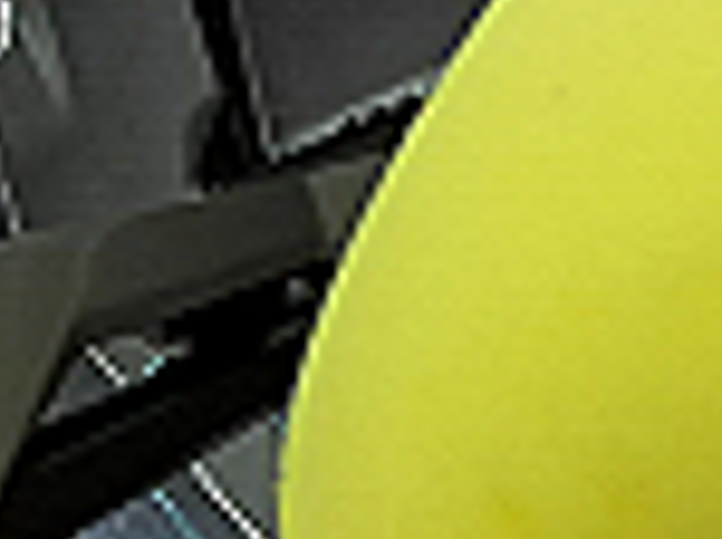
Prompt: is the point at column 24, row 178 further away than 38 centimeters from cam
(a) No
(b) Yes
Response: (b)

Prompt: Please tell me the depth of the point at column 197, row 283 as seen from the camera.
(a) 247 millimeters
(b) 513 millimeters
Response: (a)

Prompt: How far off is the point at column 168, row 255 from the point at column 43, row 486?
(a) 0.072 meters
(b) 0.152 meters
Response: (a)

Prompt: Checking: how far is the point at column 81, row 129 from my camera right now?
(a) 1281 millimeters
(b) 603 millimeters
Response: (b)

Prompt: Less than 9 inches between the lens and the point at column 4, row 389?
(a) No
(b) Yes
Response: (b)

